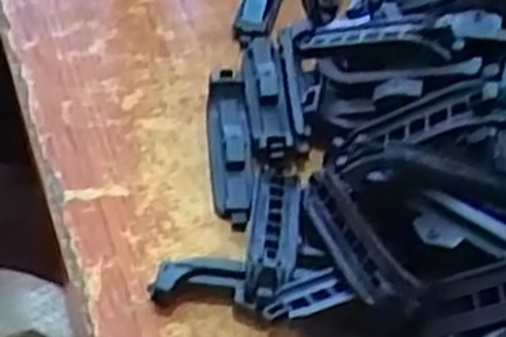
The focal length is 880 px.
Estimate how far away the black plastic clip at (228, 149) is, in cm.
37.4
